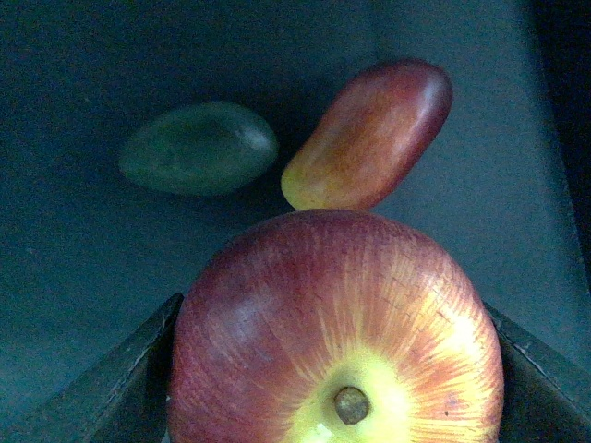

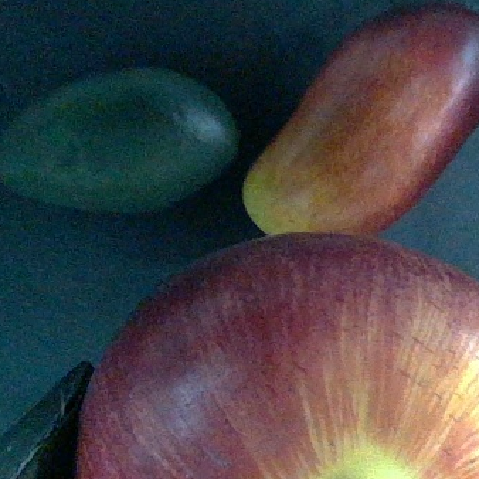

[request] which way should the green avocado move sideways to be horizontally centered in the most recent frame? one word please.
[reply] Right.
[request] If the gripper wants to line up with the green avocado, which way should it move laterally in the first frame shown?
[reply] Left.
